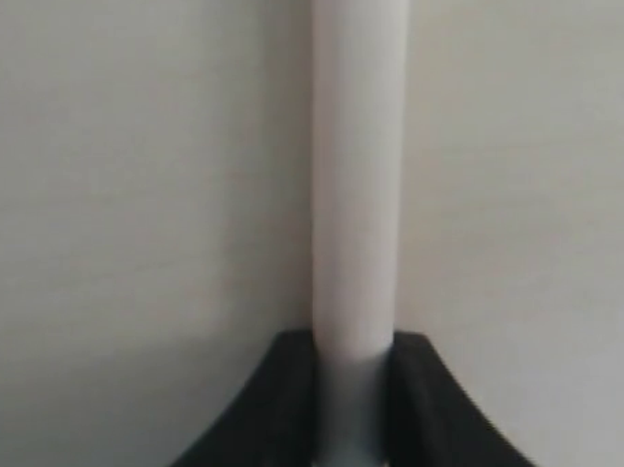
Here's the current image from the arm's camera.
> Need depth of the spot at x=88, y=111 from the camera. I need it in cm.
10.6 centimeters.
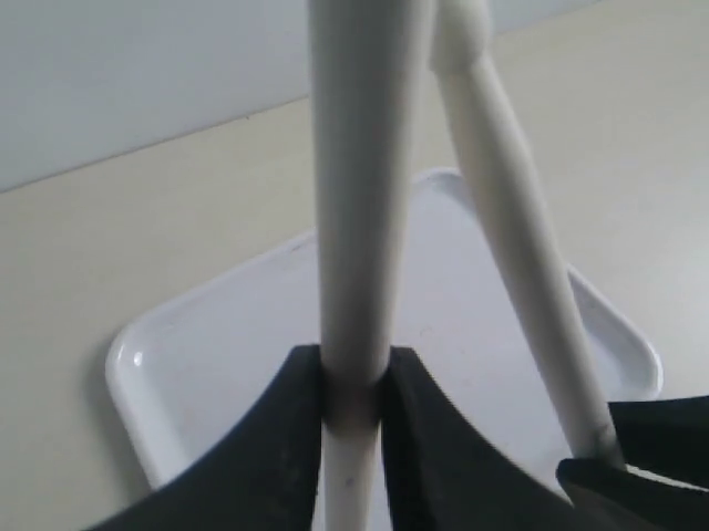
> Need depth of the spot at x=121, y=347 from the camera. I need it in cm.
29.9 centimeters.
